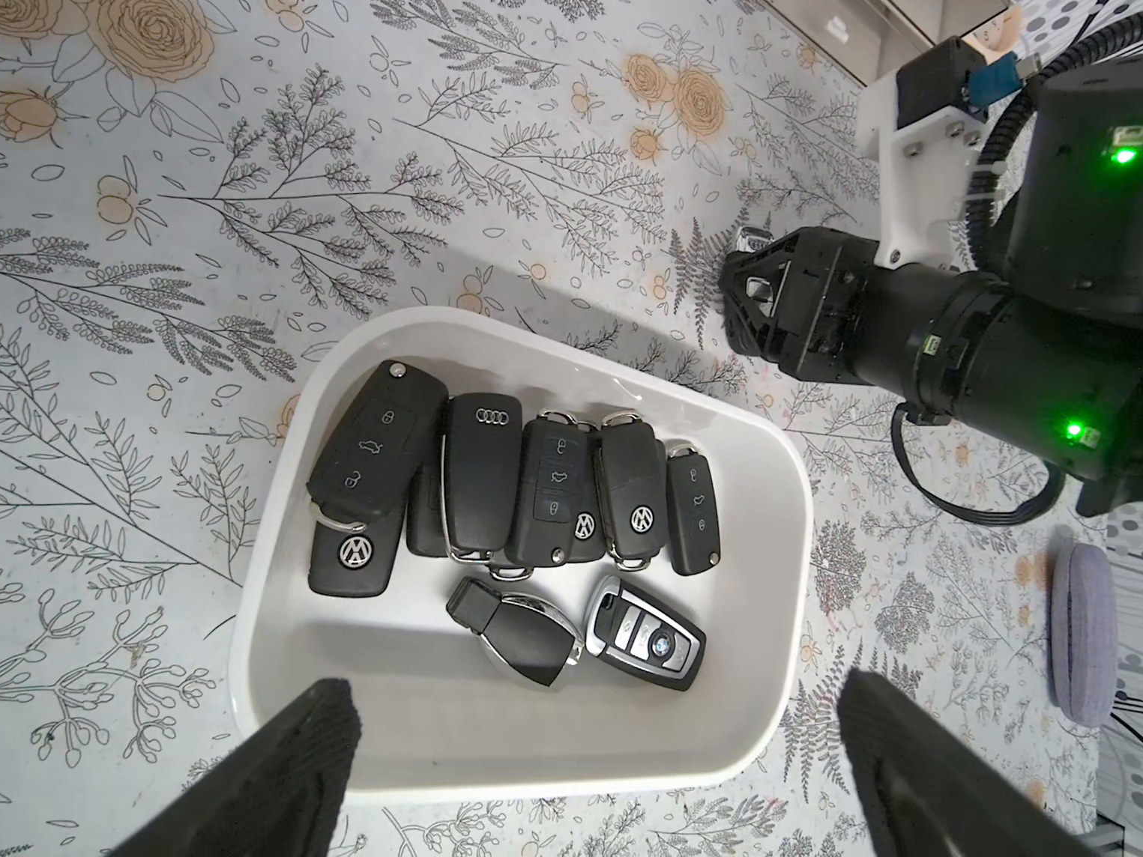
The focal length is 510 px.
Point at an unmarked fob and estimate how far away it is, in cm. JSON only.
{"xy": [516, 635], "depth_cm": 24.8}
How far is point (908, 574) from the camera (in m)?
0.41
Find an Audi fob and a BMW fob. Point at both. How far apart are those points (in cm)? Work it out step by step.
Audi fob: at (485, 473), depth ≈ 22.2 cm
BMW fob: at (647, 644), depth ≈ 27.8 cm
Offset in the image plane ≈ 12.2 cm
Depth offset = 27.8 - 22.2 = 5.6 cm
Distance = √(offset in the image plane² + depth offset²) = √(12.2² + 5.6²) = 13.4 cm
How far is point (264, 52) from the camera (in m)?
0.22
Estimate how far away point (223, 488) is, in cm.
21.1
